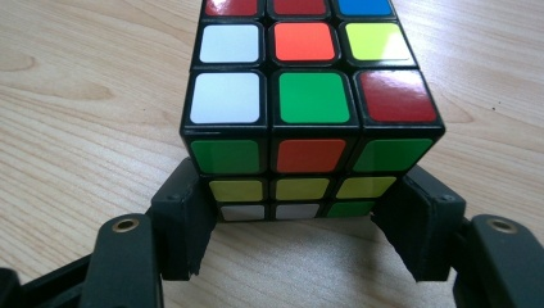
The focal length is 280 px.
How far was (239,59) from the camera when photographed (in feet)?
0.207

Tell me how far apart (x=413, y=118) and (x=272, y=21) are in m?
0.041

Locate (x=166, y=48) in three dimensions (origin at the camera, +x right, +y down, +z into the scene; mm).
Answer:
(-58, -59, 154)

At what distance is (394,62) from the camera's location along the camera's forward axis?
64 mm

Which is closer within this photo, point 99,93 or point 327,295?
point 327,295

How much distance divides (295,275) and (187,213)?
0.050 metres

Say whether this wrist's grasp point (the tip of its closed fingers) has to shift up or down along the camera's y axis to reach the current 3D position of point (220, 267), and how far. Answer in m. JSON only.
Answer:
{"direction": "down", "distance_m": 0.033}

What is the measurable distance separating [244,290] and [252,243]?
0.052 feet

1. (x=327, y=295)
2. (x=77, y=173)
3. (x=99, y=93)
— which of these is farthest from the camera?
(x=99, y=93)

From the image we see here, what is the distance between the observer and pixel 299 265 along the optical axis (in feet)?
0.321

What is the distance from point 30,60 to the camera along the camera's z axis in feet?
0.484

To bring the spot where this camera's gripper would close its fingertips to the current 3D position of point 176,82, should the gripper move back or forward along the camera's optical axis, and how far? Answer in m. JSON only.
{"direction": "forward", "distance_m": 0.029}

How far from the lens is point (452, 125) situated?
0.130 m

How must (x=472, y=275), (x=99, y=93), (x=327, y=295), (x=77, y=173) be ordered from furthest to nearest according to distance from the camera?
(x=99, y=93)
(x=77, y=173)
(x=327, y=295)
(x=472, y=275)

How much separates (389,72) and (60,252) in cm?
12.0

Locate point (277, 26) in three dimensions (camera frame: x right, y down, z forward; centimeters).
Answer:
(0.2, -3.1, 6.8)

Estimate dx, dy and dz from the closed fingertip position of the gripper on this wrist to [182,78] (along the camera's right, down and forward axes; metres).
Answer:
(-0.054, -0.045, 0.030)

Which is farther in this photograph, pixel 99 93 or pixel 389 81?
pixel 99 93

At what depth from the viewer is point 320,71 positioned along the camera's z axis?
62 millimetres

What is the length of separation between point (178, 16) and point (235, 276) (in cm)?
15.3

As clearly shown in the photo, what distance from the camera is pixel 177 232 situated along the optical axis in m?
0.065

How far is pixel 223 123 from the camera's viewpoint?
5.5 centimetres

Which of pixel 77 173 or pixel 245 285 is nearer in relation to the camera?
pixel 245 285

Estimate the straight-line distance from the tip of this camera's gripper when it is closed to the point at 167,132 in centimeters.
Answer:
5.9

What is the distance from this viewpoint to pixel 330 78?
6.1 centimetres

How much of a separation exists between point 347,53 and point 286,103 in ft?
0.067

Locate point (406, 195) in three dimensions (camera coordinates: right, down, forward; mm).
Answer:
(36, 11, 73)
